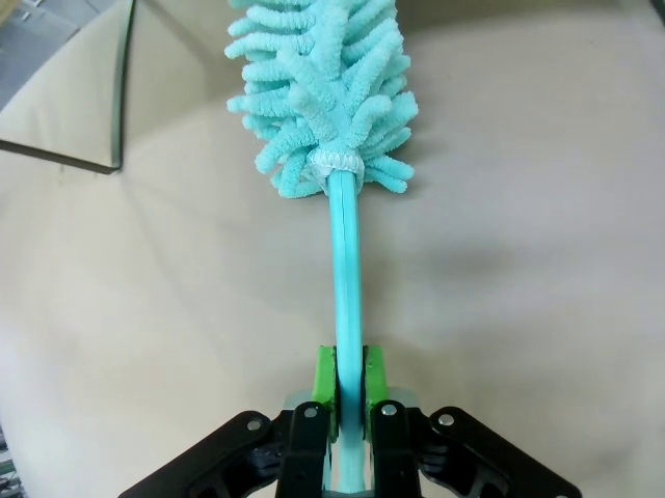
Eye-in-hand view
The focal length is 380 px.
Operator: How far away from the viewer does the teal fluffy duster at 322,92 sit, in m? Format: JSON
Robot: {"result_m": 0.127}
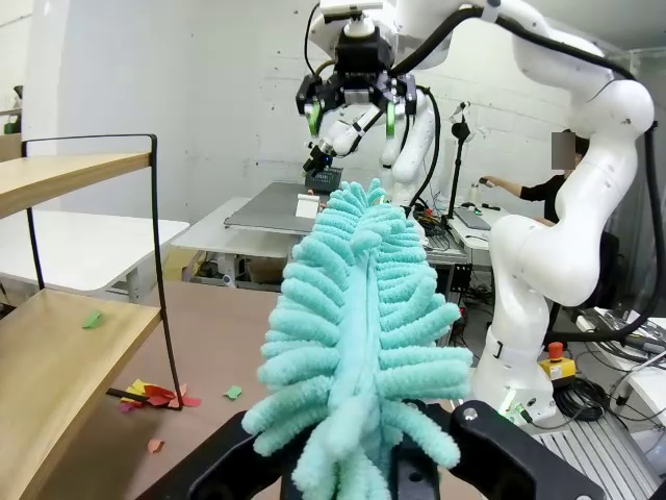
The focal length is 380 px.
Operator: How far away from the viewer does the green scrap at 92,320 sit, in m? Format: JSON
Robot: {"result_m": 0.357}
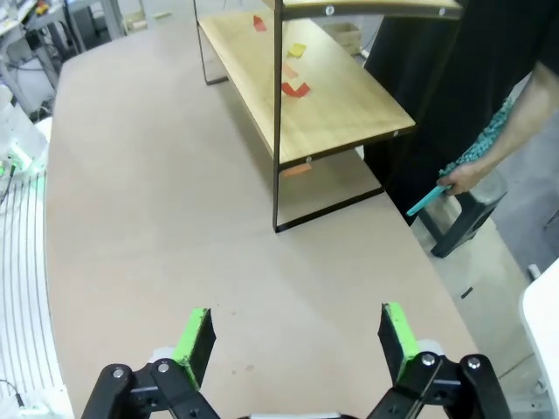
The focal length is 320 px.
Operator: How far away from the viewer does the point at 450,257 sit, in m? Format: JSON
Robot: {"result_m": 1.361}
